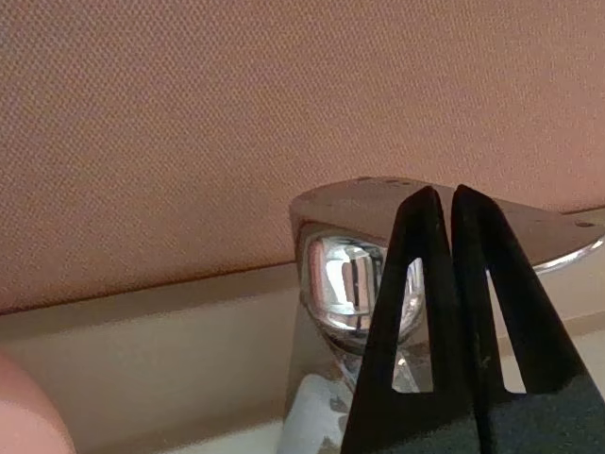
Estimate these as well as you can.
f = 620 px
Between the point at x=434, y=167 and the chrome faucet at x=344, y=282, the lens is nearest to the chrome faucet at x=344, y=282.
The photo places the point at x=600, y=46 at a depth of 22.7 centimeters.
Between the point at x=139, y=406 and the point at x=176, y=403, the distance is 1.5 centimeters.
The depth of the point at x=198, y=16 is 18.0 centimeters.
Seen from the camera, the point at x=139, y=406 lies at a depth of 27.1 centimeters.
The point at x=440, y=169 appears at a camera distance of 24.7 centimeters.
